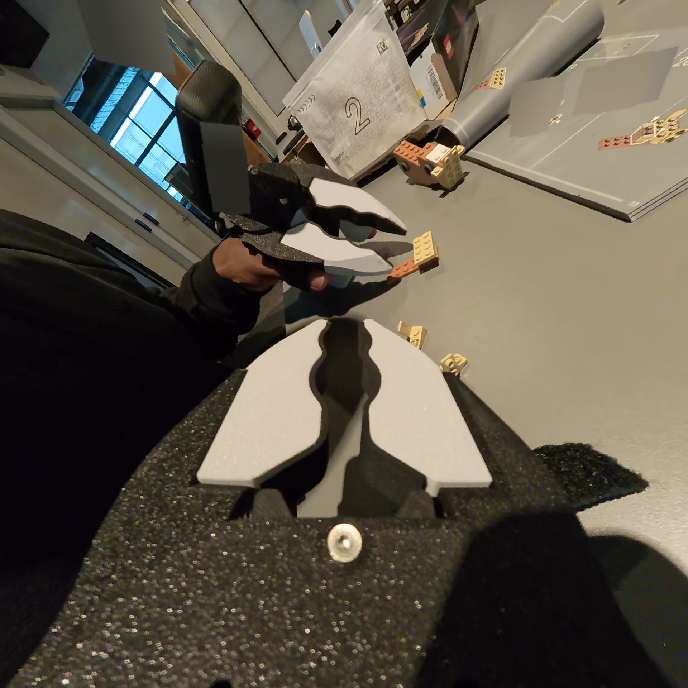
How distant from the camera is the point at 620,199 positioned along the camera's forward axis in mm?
155

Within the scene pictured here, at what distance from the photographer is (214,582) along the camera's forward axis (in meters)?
0.045

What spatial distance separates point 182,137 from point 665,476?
0.947ft

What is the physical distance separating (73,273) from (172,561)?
293 mm

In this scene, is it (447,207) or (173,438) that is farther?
(447,207)

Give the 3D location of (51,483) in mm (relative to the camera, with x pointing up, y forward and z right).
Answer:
(-84, 172, -175)

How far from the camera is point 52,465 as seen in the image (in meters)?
0.176

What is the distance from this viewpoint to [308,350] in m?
0.104

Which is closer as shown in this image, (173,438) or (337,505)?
(173,438)

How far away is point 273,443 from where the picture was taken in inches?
2.80

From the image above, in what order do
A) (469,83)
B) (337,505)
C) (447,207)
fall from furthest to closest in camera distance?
(469,83)
(447,207)
(337,505)

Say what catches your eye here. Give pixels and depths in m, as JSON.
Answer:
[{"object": "wedge", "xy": [404, 270], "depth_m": 0.247}, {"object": "white bag", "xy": [361, 111], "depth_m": 0.403}, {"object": "tan plate", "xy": [424, 249], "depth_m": 0.229}]

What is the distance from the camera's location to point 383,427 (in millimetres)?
76

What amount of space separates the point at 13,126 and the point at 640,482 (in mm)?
3805

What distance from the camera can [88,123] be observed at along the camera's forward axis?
3.703 m

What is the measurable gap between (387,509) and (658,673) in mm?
119

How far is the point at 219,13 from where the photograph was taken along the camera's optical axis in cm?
475.7

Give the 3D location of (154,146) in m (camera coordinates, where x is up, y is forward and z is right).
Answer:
(2.936, 4.281, -2.809)
